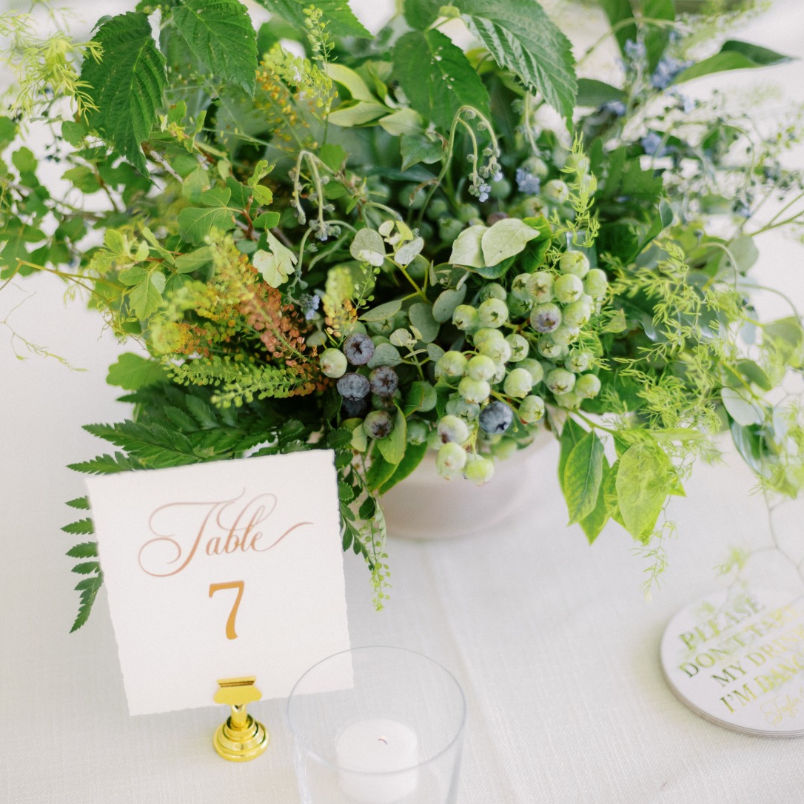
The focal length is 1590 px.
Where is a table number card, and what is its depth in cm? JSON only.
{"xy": [222, 576], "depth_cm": 73.6}
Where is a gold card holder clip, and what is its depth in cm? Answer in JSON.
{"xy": [238, 721], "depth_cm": 76.2}
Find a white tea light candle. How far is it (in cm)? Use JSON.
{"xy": [377, 760], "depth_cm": 72.5}
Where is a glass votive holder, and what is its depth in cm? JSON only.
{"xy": [378, 748], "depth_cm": 73.1}
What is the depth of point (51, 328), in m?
1.061
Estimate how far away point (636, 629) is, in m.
0.821
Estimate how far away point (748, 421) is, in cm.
78.2
